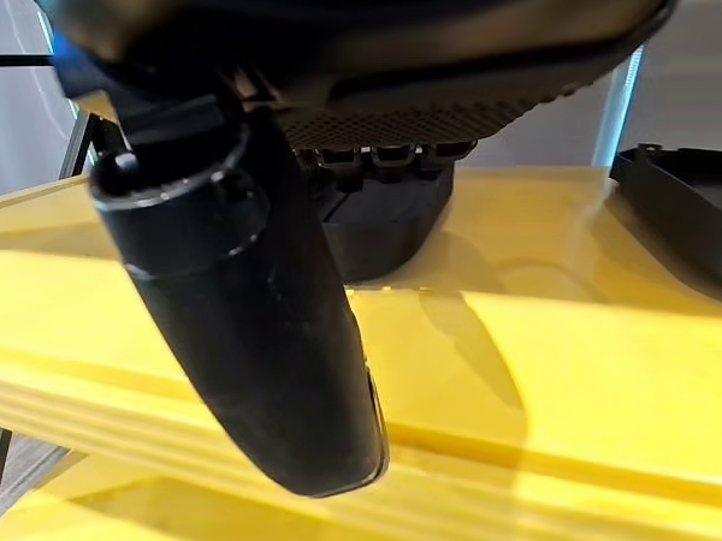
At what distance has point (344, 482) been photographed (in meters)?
0.078

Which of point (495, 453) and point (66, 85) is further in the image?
point (495, 453)

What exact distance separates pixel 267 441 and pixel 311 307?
29 millimetres

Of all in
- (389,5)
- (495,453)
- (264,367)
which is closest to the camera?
(389,5)

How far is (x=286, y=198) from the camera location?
60 millimetres

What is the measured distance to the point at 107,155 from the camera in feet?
0.194

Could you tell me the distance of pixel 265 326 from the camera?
6.2 cm

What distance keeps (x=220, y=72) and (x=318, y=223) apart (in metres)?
0.027

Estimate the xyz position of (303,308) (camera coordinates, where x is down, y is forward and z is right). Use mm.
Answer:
(7, 64, -10)

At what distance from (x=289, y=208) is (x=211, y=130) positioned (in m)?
0.016

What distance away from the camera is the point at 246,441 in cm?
7.1

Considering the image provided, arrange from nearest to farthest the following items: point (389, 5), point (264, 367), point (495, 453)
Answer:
1. point (389, 5)
2. point (264, 367)
3. point (495, 453)

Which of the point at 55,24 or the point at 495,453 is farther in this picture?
the point at 495,453

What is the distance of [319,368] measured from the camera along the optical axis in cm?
6.9

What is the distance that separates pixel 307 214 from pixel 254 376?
31 millimetres

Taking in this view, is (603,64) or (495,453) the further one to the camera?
(495,453)

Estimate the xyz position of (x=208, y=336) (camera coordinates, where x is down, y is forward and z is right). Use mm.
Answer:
(11, 60, -25)

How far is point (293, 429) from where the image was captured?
0.071m

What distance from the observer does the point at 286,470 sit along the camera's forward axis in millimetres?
74

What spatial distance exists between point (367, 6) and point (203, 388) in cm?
6.5

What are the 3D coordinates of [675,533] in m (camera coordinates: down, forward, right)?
(0.072, 0.096, 0.086)

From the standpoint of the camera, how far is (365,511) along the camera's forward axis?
0.114m
